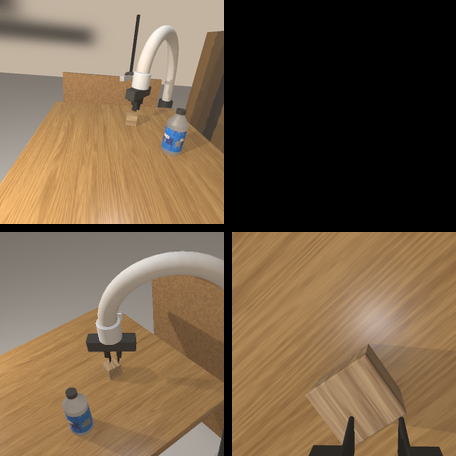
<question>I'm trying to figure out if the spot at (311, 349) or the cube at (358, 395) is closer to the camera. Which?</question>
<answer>cube at (358, 395)</answer>
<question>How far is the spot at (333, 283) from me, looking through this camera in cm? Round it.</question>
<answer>18</answer>
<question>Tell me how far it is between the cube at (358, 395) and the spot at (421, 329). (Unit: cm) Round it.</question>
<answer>8</answer>
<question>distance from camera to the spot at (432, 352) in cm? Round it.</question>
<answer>18</answer>
